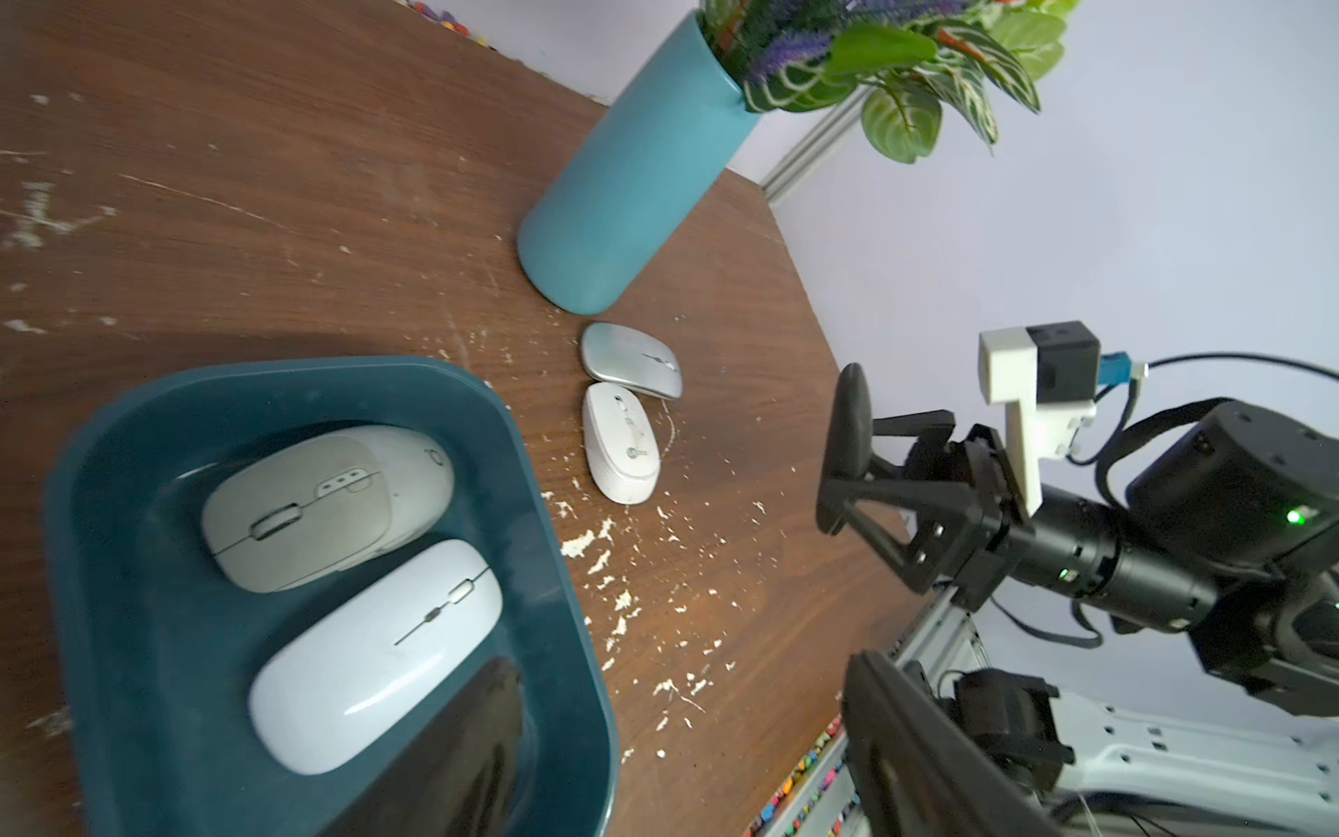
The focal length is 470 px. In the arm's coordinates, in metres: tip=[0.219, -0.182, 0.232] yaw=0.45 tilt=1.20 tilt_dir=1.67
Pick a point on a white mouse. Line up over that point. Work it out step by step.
White mouse: at (356, 672)
Where the gripper would land: (401, 719)
Gap right in the picture ≈ -0.023 m
Gap up in the picture ≈ 0.016 m
Picture right, in the arm's axes = (cos(yaw), sin(yaw)) = (cos(0.45), sin(0.45)) = (0.900, 0.435)
Picture up, in the arm's axes = (-sin(yaw), cos(yaw)) = (-0.435, 0.900)
Move = gap right * picture right + gap up * picture up = -0.023 * (0.900, 0.435) + 0.016 * (-0.435, 0.900) = (-0.028, 0.004) m
Target = tip + move = (0.219, -0.182) + (-0.028, 0.004) = (0.191, -0.178) m
Length of the move = sqrt((-0.028)^2 + 0.004^2) = 0.028 m
Already lined up (within 0.02 m)? 0.028 >= 0.02, so no
